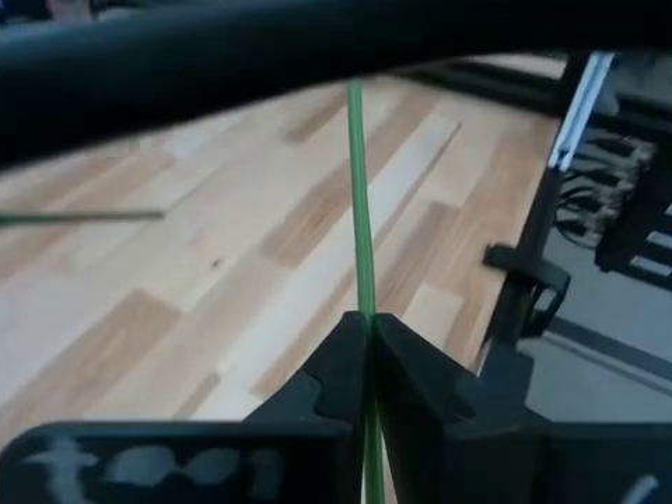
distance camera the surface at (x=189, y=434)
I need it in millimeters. 35 millimeters
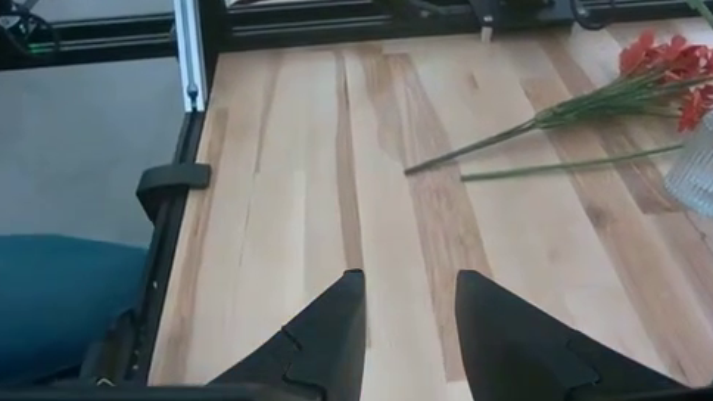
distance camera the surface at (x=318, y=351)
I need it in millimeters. 68 millimeters
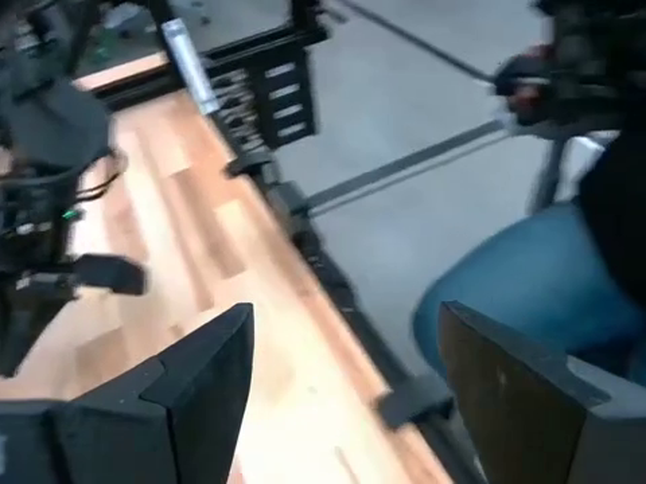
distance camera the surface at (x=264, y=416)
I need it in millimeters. 341 millimeters
